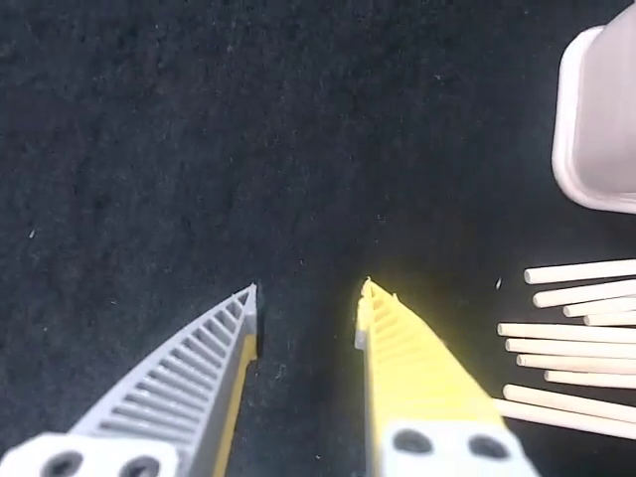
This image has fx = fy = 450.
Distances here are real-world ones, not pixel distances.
Input: Any idea how far the spot at pixel (161, 398) is from the spot at pixel (282, 405)?
Output: Roughly 0.089 meters.
Input: Need to know the nearer one: the spot at pixel (451, 312) or the spot at pixel (161, 398).
Output: The spot at pixel (161, 398).
Input: Less than 0.4 meters from the camera: is that where the spot at pixel (335, 38) is? Yes or no?
Output: Yes.
Input: Compute the depth of the spot at pixel (173, 283) in camera coordinates.
Output: Roughly 0.172 meters.
